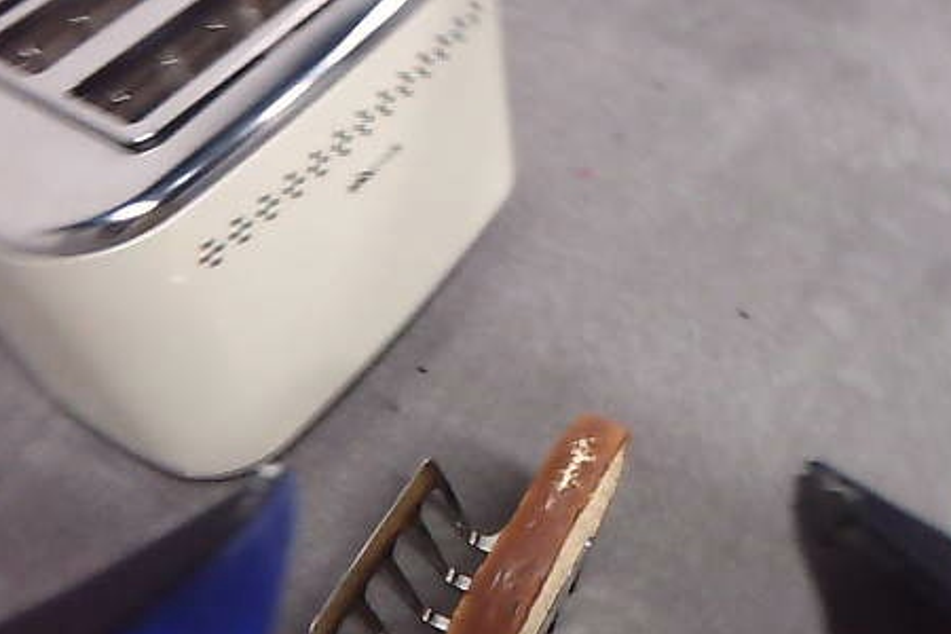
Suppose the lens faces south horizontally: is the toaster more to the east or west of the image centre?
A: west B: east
B
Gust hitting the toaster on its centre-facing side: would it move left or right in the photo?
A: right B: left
B
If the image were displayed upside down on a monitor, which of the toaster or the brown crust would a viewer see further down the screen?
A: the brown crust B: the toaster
B
